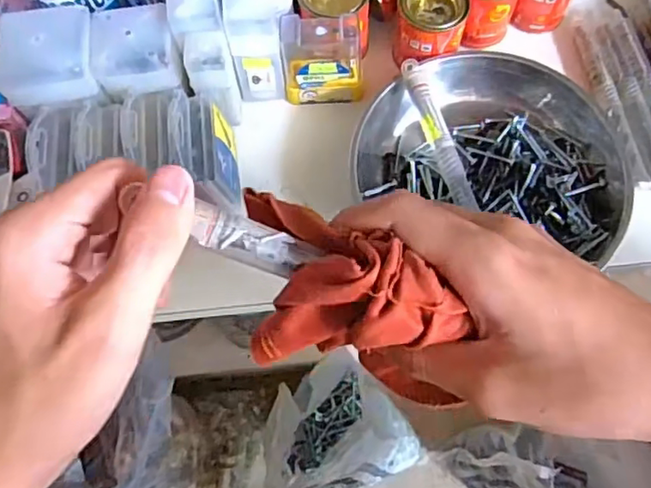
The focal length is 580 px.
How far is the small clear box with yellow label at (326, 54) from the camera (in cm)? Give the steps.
Edge pixels: (321, 18), (321, 103)
Real size ≈ 6.6 cm
Size in pixels = 103 - 18 = 85 px
Distance from the camera = focal length × real size / size in pixels = 580 × 6.6 / 85 = 45.0 cm
